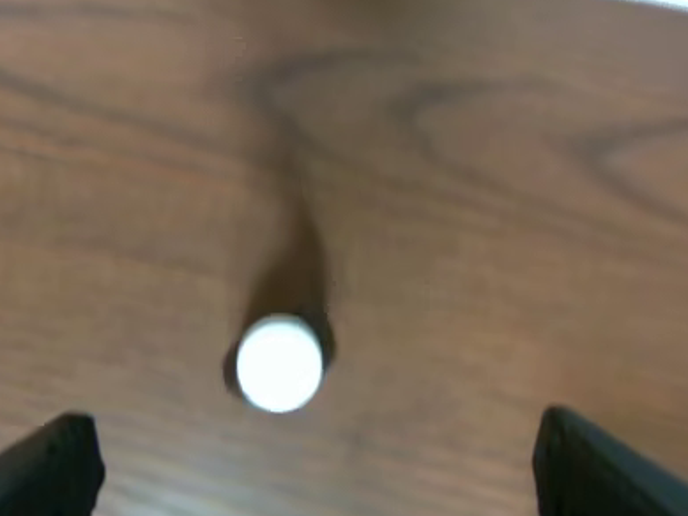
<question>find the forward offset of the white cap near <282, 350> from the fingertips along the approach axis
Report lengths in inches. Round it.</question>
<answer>4</answer>
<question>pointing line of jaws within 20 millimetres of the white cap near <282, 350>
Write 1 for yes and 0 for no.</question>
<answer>0</answer>
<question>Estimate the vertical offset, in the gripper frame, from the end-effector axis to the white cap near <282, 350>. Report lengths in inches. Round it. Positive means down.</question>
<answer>2</answer>
